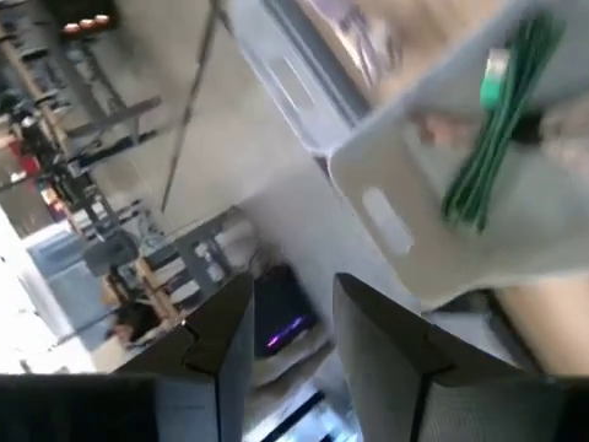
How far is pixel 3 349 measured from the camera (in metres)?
2.785

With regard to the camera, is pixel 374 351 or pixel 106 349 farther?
pixel 106 349

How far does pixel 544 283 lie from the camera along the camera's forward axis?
0.320m

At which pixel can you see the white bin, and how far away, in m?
(509, 209), 0.310 m

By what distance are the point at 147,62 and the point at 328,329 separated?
8.560ft

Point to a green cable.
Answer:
(496, 128)

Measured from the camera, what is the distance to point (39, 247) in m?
2.921

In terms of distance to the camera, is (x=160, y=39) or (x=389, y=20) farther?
(x=160, y=39)

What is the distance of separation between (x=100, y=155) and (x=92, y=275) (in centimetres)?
109.1

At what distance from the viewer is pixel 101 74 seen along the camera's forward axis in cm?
336.4

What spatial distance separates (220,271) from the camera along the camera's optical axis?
9.495ft

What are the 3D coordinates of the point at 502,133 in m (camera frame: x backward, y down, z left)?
(-0.263, -0.056, -0.132)

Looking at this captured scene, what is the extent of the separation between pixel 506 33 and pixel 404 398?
23.6cm

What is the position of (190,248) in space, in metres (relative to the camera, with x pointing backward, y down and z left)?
(-2.814, 0.199, 0.749)

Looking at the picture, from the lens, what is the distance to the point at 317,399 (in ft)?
10.328

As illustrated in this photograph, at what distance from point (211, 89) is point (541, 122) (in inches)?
99.27

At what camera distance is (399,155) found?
1.096 feet

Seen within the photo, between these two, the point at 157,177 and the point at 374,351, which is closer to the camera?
the point at 374,351

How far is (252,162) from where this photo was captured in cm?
256.4
